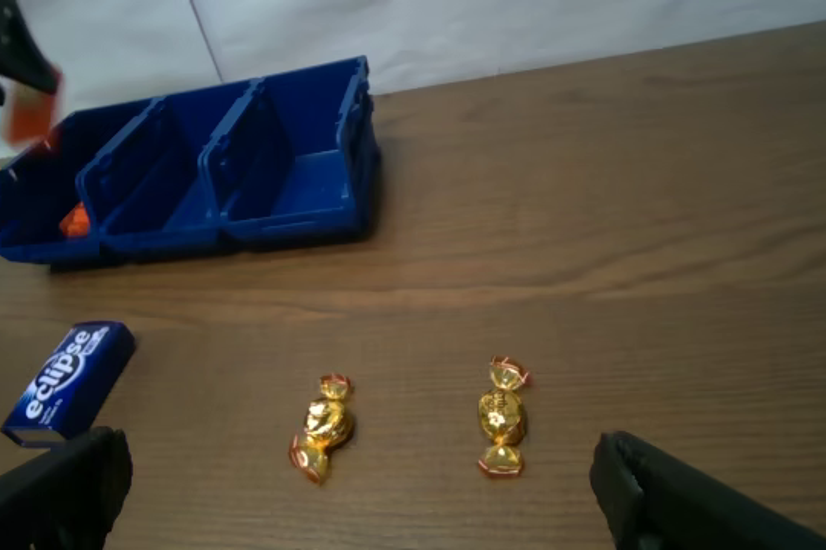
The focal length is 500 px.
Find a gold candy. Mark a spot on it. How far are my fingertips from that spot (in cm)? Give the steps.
Where the fingertips would meet: pixel (367, 433), depth ≈ 9.9 cm
Gold candy: pixel (329, 422), depth ≈ 24.2 cm
Forward = object depth − fingertip depth = 24.2 − 9.9 = 14.3 cm
Right of the fingertips ≈ -1.8 cm
Down from the fingertips ≈ 3.8 cm
Straight-line distance = √(forward² + right² + down²) = √(14.3² + (-1.8)² + 3.8²) = 14.9 cm
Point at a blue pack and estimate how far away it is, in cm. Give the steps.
Location: (68, 390)
Opposite edges: (43, 366), (102, 405)
Size in the image = √((102 − 43)² + (405 − 366)²) = 71 px
True size ≈ 4.2 cm
Distance from the camera = focal length × true size ÷ size in the image = 500 × 4.2 ÷ 71 = 29.6 cm
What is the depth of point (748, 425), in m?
0.210
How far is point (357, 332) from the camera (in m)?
0.300
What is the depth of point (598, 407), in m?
0.231
